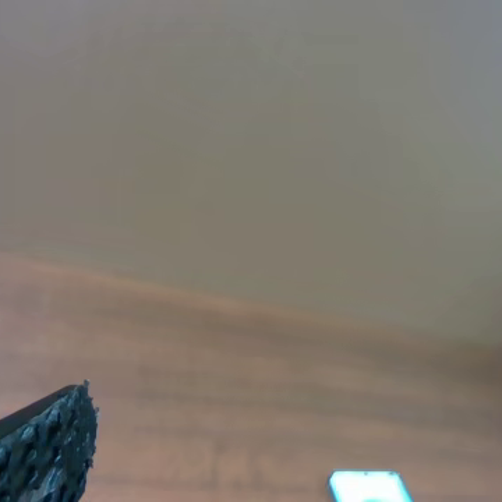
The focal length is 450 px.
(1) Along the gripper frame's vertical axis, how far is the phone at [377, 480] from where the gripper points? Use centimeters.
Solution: Down: 28.6cm.
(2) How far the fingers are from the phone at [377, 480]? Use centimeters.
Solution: 35.4cm.
